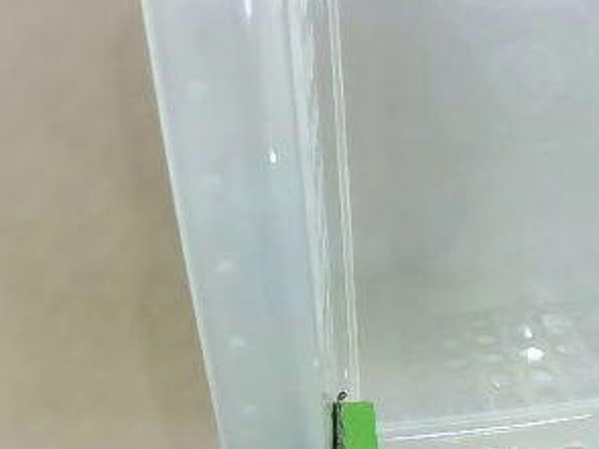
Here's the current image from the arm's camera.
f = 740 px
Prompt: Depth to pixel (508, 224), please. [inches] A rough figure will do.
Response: Pixel (508, 224) sits about 7 inches away.

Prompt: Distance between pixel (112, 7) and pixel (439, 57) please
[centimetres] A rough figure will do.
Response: I get 7 centimetres.

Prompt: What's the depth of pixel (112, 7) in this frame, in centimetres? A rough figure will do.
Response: Somewhere near 15 centimetres.

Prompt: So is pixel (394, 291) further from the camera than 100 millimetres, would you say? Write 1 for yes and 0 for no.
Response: 1

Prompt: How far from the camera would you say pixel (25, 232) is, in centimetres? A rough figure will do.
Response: Maybe 18 centimetres.

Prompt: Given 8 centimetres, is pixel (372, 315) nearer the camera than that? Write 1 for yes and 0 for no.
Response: 0

